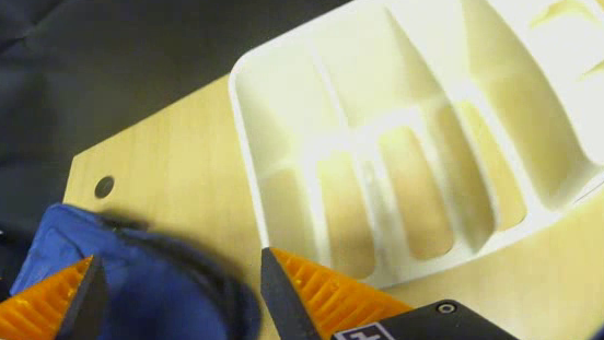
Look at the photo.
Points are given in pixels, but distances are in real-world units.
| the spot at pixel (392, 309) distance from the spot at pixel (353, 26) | 28.9 cm |
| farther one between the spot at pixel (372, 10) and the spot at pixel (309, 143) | The spot at pixel (309, 143) |
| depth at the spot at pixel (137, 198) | 56.4 cm |
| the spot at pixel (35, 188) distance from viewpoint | 63.9 cm |
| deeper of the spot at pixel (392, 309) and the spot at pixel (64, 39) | The spot at pixel (64, 39) |
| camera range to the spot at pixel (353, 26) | 31.4 cm |
